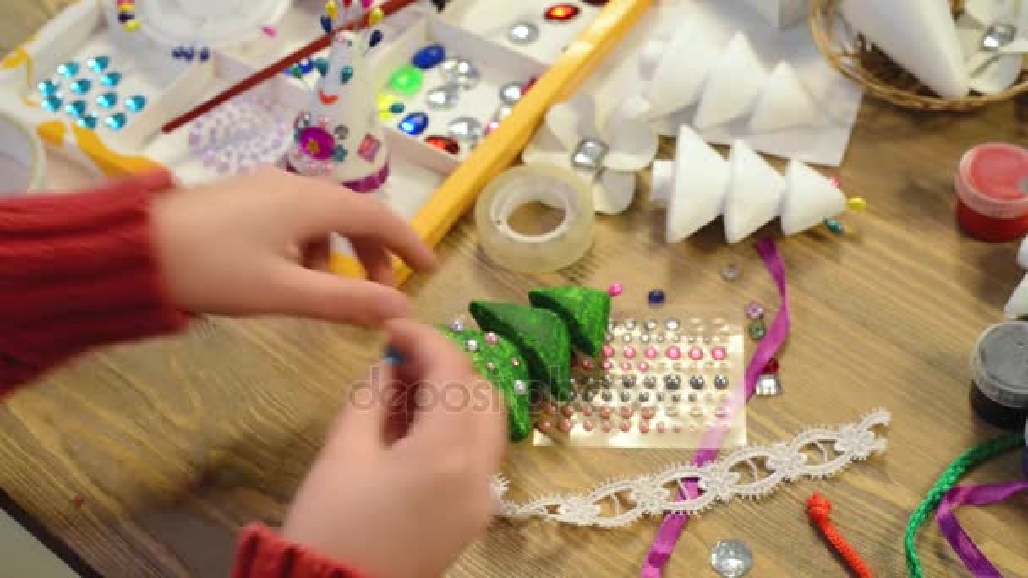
How much length does the white lace ribbon near column 707, row 477 have?
I make the white lace ribbon near column 707, row 477 about 0.200 m.
How much length does the white foam cone near column 342, row 122 have?
I make the white foam cone near column 342, row 122 about 0.085 m.
Determine whether the adhesive tape near column 541, row 244 is narrower than 0.03 m. Write 1 for yes and 0 for no.
0
